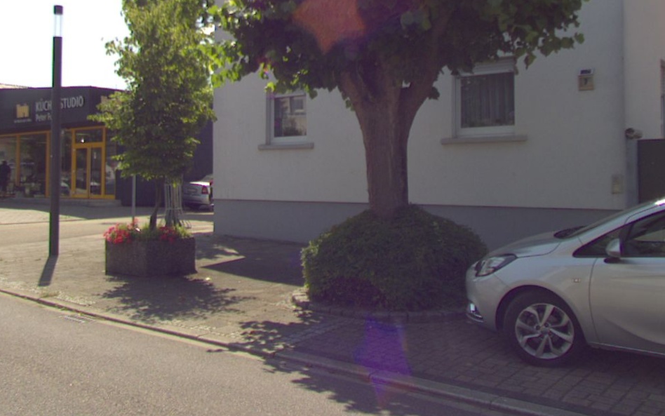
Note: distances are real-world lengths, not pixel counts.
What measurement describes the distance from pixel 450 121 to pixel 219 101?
542cm

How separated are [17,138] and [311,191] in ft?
72.3

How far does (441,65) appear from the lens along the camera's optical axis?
8195mm

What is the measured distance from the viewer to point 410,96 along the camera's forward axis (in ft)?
27.2

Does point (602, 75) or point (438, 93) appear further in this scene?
point (602, 75)

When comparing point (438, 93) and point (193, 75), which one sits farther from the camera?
point (193, 75)

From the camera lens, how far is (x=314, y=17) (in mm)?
7864

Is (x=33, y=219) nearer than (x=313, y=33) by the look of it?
No

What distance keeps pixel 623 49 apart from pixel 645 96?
45.9 inches

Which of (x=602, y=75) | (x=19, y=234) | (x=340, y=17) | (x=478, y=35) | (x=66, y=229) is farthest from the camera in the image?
(x=66, y=229)

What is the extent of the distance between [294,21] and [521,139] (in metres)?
4.39

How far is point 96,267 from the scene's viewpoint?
37.4 feet

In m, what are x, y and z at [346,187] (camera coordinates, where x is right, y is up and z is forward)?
(0.24, 0.37, 12.82)

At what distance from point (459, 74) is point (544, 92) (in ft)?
8.74

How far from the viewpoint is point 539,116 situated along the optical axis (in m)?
10.6

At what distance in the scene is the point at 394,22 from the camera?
7.35 metres

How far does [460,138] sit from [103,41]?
5.85 meters

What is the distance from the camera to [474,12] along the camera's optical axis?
8535 mm

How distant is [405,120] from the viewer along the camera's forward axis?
327 inches

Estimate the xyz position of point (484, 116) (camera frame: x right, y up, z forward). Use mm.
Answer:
(2466, 1466, 11622)

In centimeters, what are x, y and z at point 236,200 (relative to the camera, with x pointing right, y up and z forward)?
(-202, 16, 1451)

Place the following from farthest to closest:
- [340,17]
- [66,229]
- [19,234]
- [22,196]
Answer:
1. [22,196]
2. [66,229]
3. [19,234]
4. [340,17]

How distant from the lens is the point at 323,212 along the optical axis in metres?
13.2
